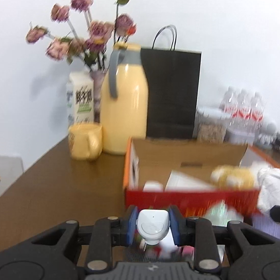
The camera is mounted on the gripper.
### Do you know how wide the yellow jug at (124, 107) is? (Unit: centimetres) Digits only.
13.3

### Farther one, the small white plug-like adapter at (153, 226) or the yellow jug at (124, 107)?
yellow jug

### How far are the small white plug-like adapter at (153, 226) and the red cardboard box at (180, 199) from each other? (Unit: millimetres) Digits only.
143

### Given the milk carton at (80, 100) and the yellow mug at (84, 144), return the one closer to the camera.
yellow mug

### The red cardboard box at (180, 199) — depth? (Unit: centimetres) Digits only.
26.0

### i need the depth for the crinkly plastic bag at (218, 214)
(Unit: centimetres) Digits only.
24.0

